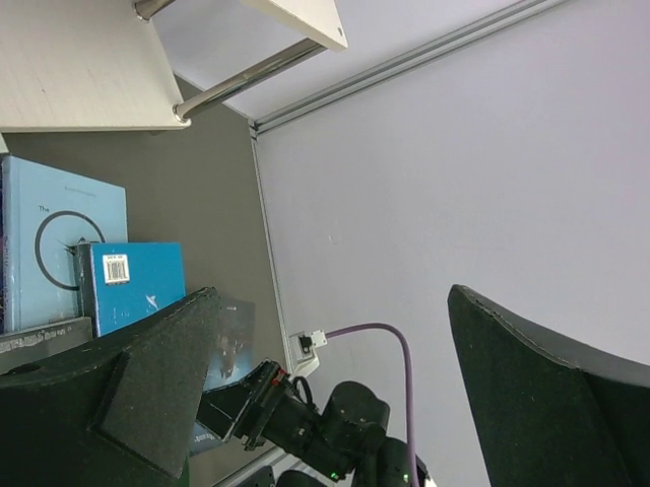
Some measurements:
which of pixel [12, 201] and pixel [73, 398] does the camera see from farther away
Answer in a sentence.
The farther one is pixel [12, 201].
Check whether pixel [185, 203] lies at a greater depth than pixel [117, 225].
Yep.
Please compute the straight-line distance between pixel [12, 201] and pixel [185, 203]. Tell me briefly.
approx 0.287 metres
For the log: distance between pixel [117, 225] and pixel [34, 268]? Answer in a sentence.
The distance is about 0.130 metres.
